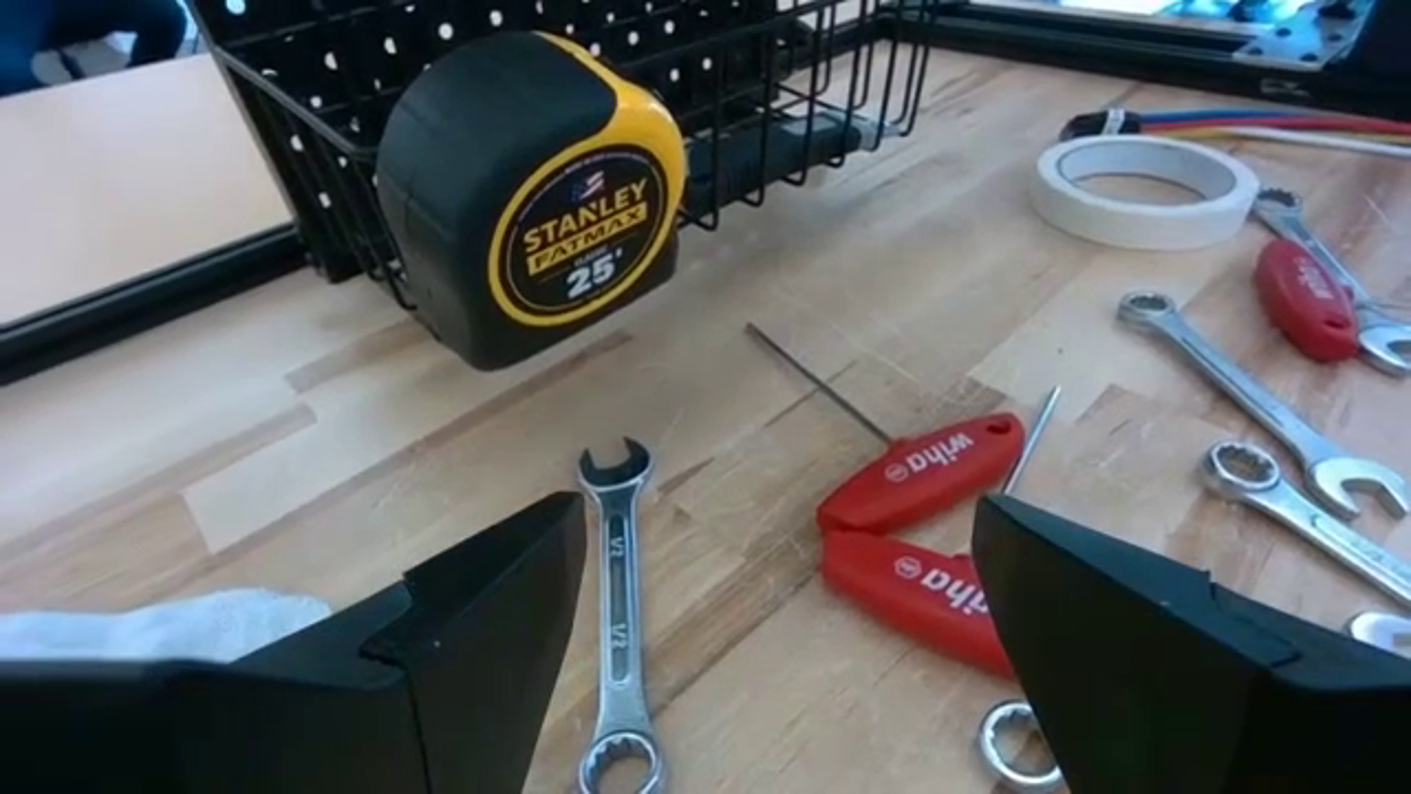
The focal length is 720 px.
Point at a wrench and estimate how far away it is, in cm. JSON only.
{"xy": [614, 607], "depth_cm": 21.3}
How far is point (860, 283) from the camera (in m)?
0.341
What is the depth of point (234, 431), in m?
0.293
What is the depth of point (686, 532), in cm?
23.5
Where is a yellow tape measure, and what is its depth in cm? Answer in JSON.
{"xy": [530, 199], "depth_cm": 17.9}
